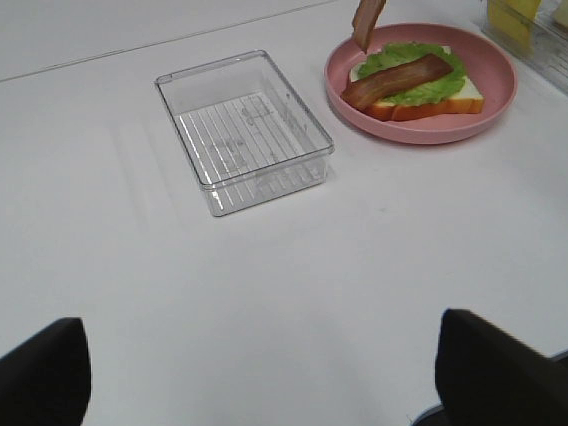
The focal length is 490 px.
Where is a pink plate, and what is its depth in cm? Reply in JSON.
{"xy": [492, 72], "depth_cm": 57.5}
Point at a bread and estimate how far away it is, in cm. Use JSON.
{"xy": [467, 100], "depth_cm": 53.7}
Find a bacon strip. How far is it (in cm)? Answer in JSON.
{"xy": [398, 79], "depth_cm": 54.9}
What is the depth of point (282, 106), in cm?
56.5
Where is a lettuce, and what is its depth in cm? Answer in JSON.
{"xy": [396, 54], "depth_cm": 58.8}
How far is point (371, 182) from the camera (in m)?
0.50
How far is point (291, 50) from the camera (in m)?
0.66
